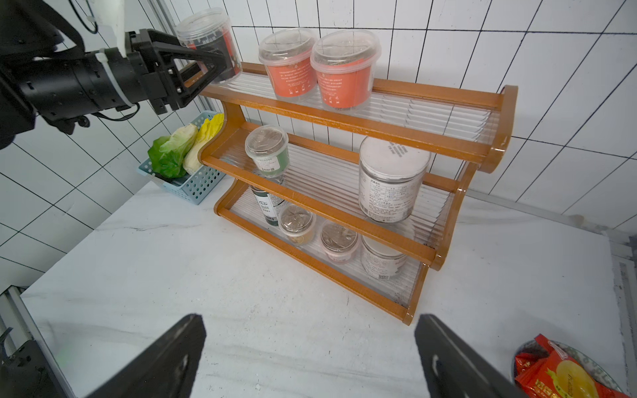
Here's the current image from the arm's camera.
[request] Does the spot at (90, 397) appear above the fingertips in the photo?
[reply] No.
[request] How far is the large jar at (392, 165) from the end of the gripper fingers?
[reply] The gap is 8.6 in.
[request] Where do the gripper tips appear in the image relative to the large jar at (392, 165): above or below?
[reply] The gripper tips appear below the large jar at (392, 165) in the image.
